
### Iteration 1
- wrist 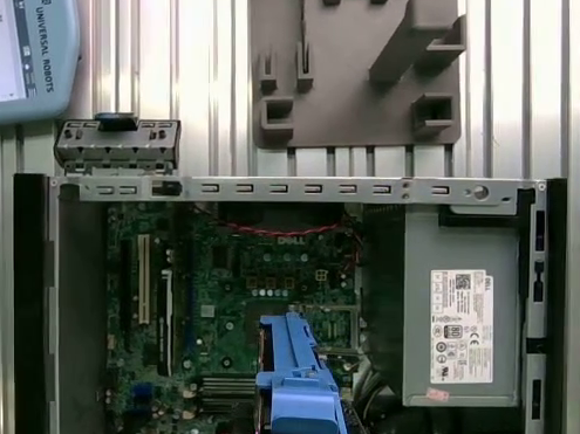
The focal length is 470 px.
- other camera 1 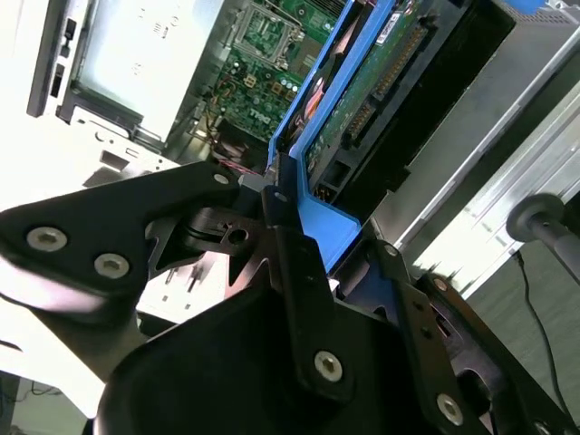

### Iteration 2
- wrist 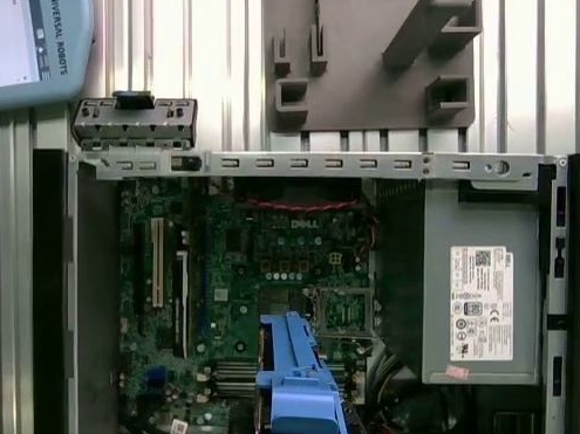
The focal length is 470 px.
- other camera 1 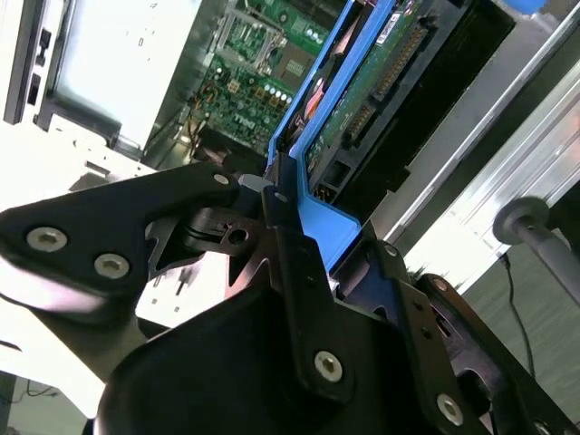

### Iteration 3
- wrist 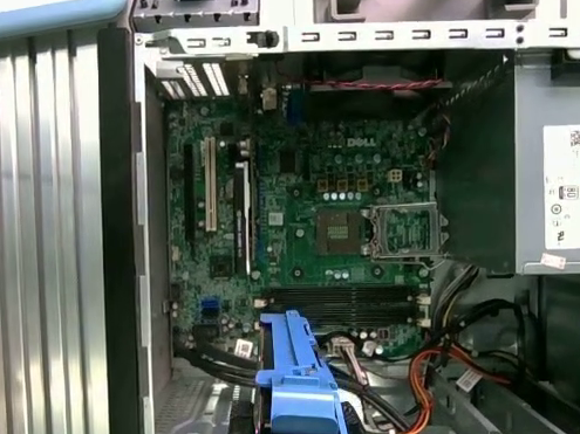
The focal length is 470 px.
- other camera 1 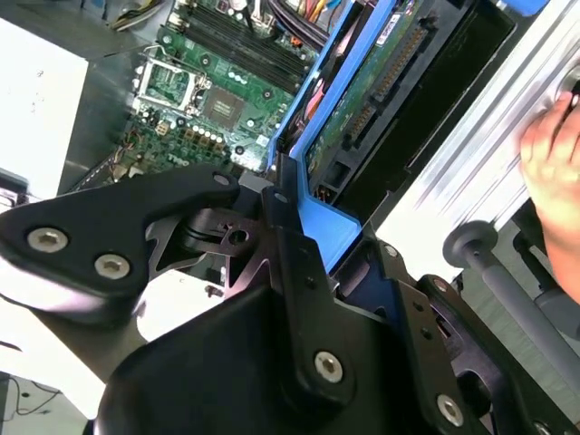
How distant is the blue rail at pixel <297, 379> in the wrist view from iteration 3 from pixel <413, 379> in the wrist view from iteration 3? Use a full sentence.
From pixel <413, 379> in the wrist view from iteration 3 to the blue rail at pixel <297, 379> in the wrist view from iteration 3 it is 303 millimetres.
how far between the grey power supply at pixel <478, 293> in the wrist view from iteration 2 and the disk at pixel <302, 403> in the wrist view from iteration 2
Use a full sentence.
The actual distance between the grey power supply at pixel <478, 293> in the wrist view from iteration 2 and the disk at pixel <302, 403> in the wrist view from iteration 2 is close to 228 millimetres.
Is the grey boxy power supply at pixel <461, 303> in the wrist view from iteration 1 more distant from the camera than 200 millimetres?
yes
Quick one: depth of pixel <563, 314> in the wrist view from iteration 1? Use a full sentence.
The depth of pixel <563, 314> in the wrist view from iteration 1 is 304 millimetres.
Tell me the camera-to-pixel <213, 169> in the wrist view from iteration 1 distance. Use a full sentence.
The estimated depth of pixel <213, 169> in the wrist view from iteration 1 from the camera is 467 millimetres.
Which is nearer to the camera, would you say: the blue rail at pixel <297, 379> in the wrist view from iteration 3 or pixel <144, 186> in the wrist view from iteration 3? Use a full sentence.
Looking at the blue rail at pixel <297, 379> in the wrist view from iteration 3 and pixel <144, 186> in the wrist view from iteration 3, the camera sits closer to the blue rail at pixel <297, 379> in the wrist view from iteration 3.
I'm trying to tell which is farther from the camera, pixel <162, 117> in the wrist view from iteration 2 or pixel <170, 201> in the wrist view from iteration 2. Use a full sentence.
Given pixel <162, 117> in the wrist view from iteration 2 and pixel <170, 201> in the wrist view from iteration 2, the farther one from the lens is pixel <170, 201> in the wrist view from iteration 2.
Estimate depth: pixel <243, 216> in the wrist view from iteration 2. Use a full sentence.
The z-distance from the camera to pixel <243, 216> in the wrist view from iteration 2 is 450 millimetres.
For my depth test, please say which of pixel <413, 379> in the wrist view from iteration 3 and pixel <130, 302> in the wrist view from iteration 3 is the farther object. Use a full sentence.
Between pixel <413, 379> in the wrist view from iteration 3 and pixel <130, 302> in the wrist view from iteration 3, the one lying at greater depth is pixel <413, 379> in the wrist view from iteration 3.
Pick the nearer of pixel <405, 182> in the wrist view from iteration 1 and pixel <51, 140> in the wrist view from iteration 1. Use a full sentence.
Weighing pixel <405, 182> in the wrist view from iteration 1 against pixel <51, 140> in the wrist view from iteration 1 for camera distance, the nearer is pixel <405, 182> in the wrist view from iteration 1.
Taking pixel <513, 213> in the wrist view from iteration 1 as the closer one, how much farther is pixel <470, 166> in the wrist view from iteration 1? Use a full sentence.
The camera's distance to pixel <470, 166> in the wrist view from iteration 1 is greater than its distance to pixel <513, 213> in the wrist view from iteration 1 by 173 millimetres.
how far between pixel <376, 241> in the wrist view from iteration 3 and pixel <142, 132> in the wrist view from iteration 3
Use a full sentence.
Taking depth into account, pixel <376, 241> in the wrist view from iteration 3 and pixel <142, 132> in the wrist view from iteration 3 are 238 millimetres apart.
